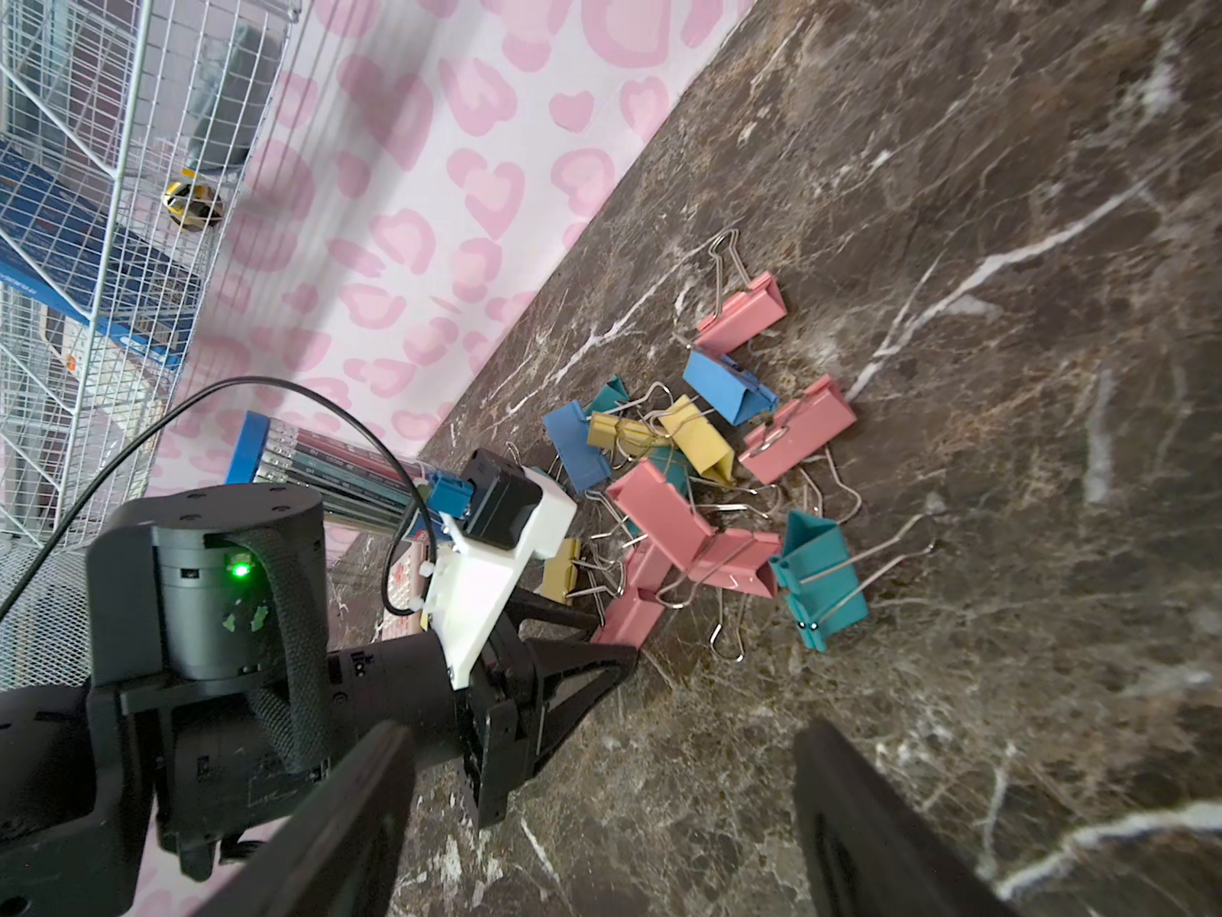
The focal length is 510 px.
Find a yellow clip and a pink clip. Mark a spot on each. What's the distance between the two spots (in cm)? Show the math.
Yellow clip: at (683, 422), depth ≈ 28.1 cm
Pink clip: at (816, 415), depth ≈ 23.0 cm
Offset across the image ≈ 5.1 cm
Depth offset = 28.1 − 23.0 = 5.1 cm
Total distance = √(offset across the image² + depth offset²) = √(5.1² + 5.1²) = 7.2 cm
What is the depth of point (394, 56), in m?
0.397
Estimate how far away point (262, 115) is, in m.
0.297
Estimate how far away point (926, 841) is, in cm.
6.6
